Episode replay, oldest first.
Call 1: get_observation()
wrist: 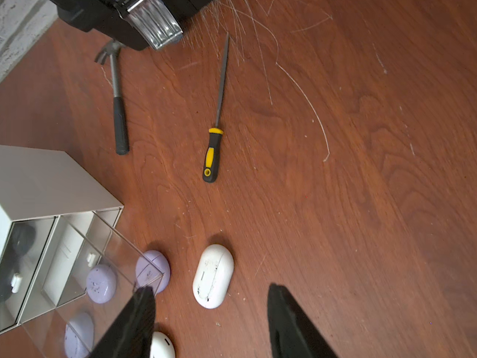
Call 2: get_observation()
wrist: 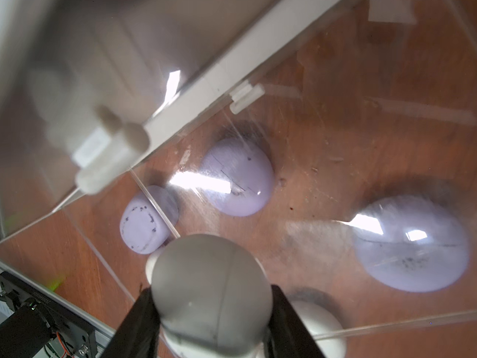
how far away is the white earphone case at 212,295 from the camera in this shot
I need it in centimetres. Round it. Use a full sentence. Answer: The camera sees the white earphone case at 212,295 at a depth of 8 cm.
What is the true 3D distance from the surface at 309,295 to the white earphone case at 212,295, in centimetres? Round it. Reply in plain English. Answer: Straight-line distance, the surface at 309,295 to the white earphone case at 212,295: 13 cm.
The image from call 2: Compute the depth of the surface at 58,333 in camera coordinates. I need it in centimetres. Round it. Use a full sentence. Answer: Along the camera's viewing axis, the surface at 58,333 is 35 cm out.
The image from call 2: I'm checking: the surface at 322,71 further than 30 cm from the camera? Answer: No
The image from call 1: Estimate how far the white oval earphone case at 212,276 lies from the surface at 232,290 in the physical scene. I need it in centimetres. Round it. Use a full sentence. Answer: The actual distance between the surface at 232,290 and the white oval earphone case at 212,276 is close to 3 cm.
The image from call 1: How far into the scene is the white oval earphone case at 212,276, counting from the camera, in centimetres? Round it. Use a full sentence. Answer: Seen from the camera, the white oval earphone case at 212,276 lies at a depth of 28 cm.
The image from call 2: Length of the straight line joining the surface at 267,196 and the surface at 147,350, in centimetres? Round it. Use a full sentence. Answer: The surface at 267,196 and the surface at 147,350 are 10 cm apart.
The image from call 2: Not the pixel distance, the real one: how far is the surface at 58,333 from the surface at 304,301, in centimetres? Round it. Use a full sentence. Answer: Measured in 3D, the distance from the surface at 58,333 to the surface at 304,301 is 36 cm.
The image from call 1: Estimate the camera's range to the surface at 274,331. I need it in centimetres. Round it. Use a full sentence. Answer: The surface at 274,331 lies at roughly 8 cm from the camera.
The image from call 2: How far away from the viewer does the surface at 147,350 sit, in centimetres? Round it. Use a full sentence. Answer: In camera coordinates, the surface at 147,350 has a depth of 8 cm.
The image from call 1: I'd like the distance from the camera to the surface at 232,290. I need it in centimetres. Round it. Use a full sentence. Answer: The camera sees the surface at 232,290 at a depth of 30 cm.
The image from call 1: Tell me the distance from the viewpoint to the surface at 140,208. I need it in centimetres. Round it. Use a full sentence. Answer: The surface at 140,208 has a depth from the camera of 35 cm.
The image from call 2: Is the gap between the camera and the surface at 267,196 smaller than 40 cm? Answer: Yes
